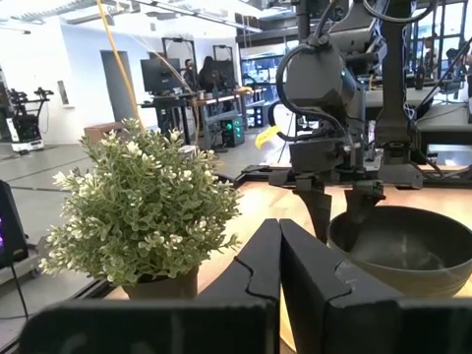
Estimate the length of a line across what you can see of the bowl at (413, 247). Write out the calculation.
Physical size: about 13.5 cm
Edges: (343, 214), (469, 277)
Size in the image = sqrt((469 - 343)^2 + (277 - 214)^2) = 141 px
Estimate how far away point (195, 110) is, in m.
4.490
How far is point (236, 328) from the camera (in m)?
0.035
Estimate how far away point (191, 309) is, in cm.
3.5
